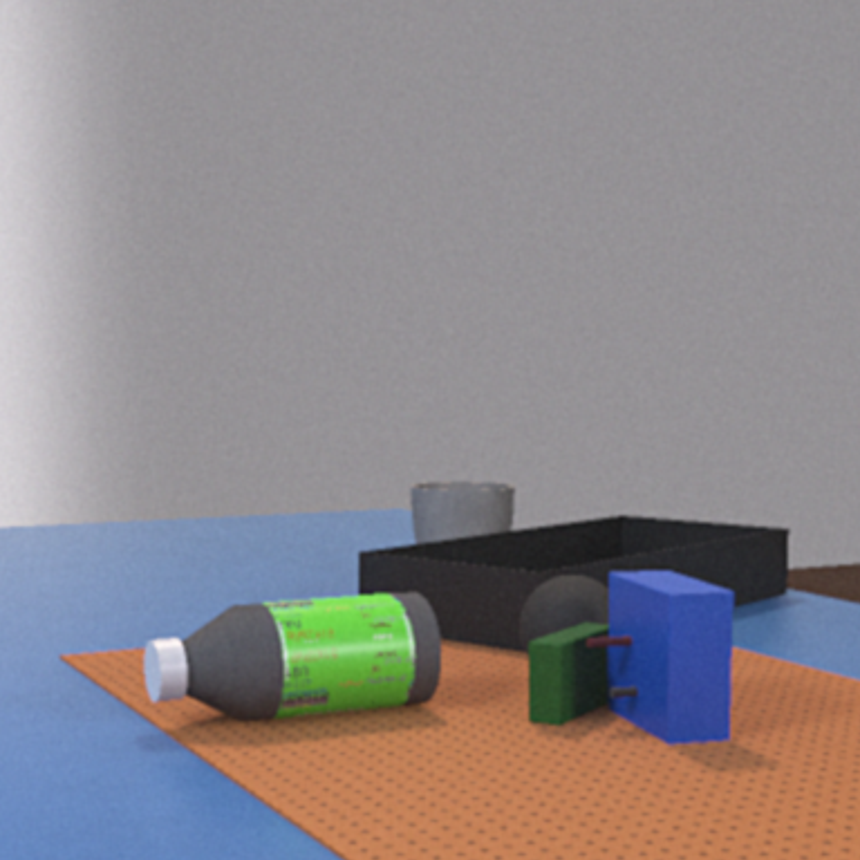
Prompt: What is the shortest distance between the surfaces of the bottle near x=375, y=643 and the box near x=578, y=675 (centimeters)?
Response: 4.6

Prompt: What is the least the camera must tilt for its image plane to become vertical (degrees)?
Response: 3

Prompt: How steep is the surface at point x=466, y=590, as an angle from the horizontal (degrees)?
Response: 90

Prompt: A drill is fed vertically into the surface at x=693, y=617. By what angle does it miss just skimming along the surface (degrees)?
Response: 0

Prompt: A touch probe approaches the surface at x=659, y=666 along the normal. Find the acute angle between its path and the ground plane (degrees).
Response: 0

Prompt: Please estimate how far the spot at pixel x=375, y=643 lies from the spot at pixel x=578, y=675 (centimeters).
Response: 10.4

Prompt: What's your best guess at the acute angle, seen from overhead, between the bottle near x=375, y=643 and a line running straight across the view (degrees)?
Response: 26

